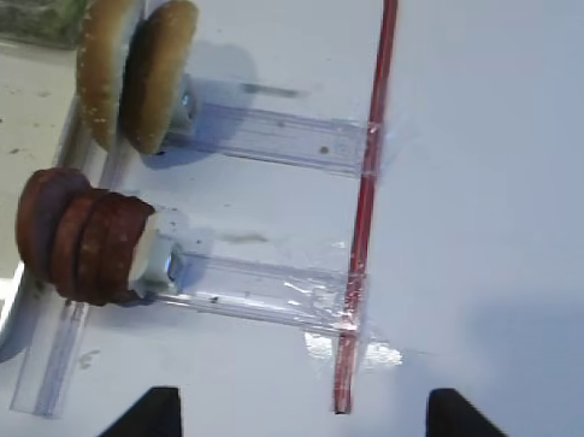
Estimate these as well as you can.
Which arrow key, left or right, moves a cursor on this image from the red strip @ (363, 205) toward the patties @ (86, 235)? Left
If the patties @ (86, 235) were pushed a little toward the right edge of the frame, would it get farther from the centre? No
